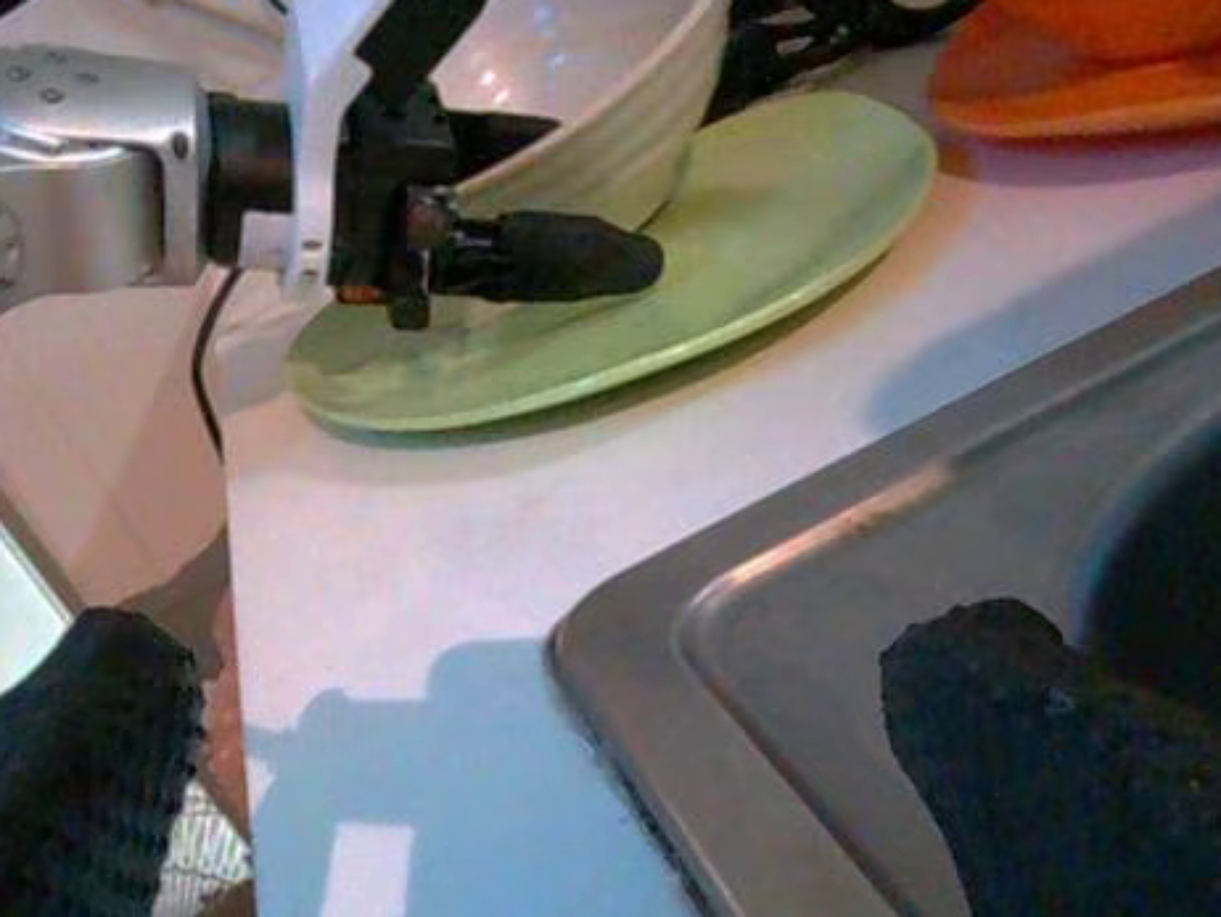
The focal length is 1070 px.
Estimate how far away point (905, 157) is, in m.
0.309
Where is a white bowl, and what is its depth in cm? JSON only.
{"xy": [601, 40], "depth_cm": 40.1}
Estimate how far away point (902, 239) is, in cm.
29.2
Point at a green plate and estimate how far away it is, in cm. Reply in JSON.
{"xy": [799, 186], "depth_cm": 34.0}
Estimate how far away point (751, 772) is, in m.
0.155
